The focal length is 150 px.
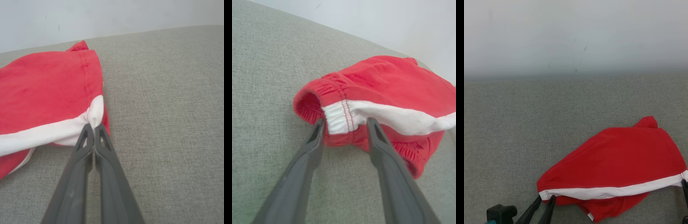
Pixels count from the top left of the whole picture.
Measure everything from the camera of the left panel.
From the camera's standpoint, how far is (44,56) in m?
0.230

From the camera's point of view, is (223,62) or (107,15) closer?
(223,62)

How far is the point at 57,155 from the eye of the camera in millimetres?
145

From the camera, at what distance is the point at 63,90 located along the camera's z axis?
19.1cm

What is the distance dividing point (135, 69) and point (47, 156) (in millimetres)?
175

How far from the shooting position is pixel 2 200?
12.0 centimetres

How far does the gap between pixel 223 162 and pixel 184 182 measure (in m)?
0.039

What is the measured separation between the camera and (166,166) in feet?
0.433

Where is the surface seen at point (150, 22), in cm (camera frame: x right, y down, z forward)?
(12.5, -28.9, 52.4)

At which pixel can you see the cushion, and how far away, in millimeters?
(195, 109), 173 millimeters

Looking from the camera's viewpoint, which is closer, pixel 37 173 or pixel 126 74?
pixel 37 173

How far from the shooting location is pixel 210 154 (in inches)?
5.37

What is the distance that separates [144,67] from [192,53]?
9.1 centimetres

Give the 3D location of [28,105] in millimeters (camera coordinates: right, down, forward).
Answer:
(-101, -9, 178)

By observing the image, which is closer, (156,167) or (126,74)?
(156,167)

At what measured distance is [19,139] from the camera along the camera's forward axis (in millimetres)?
127

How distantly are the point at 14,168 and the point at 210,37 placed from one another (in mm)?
398

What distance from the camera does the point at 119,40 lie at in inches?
13.45
